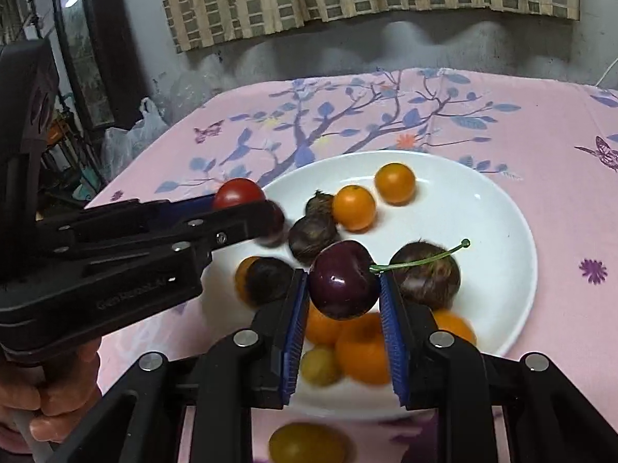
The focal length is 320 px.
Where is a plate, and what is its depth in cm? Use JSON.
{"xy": [456, 204], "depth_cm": 27.7}
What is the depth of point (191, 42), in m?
1.071
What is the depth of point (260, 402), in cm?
6.3
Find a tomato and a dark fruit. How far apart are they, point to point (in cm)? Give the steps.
Tomato: pixel (238, 190), depth ≈ 17.9 cm
Dark fruit: pixel (344, 288), depth ≈ 11.3 cm
Gap across the image ≈ 7.2 cm
Depth gap = 17.9 - 11.3 = 6.6 cm
Total distance = √(gap across the image² + depth gap²) = √(7.2² + 6.6²) = 9.8 cm
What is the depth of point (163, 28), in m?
1.131
